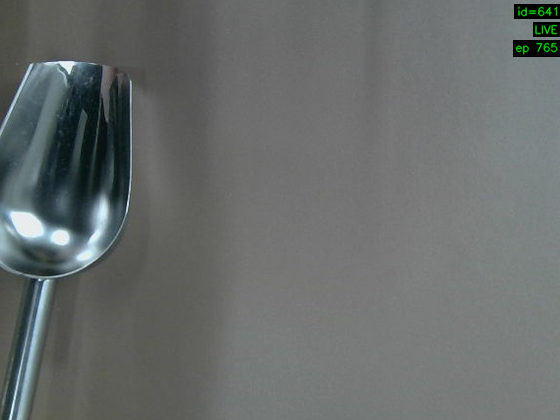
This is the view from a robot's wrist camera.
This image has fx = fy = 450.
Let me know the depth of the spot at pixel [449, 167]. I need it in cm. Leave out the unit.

30.9

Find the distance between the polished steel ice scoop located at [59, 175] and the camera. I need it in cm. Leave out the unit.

28.7

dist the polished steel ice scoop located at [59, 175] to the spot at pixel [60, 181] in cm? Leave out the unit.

0.4

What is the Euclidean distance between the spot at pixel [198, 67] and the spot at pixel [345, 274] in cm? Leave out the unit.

17.5

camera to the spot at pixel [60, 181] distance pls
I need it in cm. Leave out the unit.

28.6

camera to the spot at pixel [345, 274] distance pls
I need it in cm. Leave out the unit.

31.5

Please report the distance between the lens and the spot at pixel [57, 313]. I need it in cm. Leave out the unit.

32.4

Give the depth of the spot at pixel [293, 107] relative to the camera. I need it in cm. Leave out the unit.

31.1

